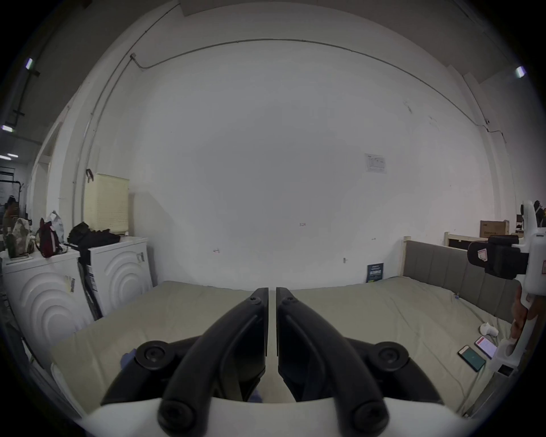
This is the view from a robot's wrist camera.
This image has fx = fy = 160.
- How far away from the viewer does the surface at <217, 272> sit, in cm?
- Looks like 114.7 centimetres.
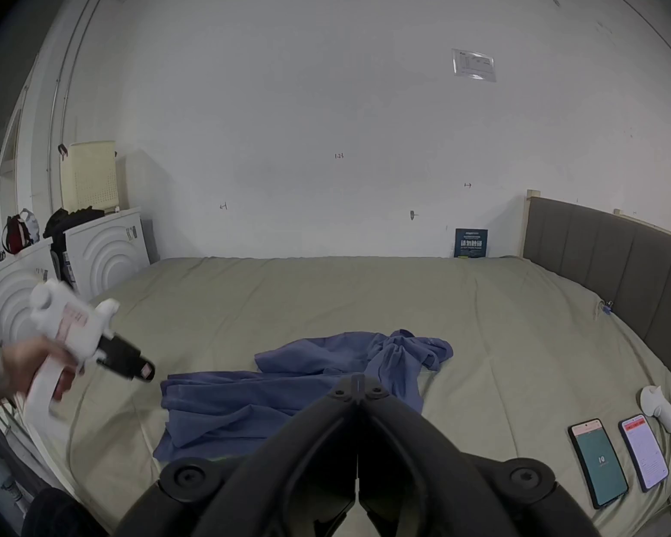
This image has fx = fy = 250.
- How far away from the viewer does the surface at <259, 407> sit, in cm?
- Looks like 32.8 centimetres.
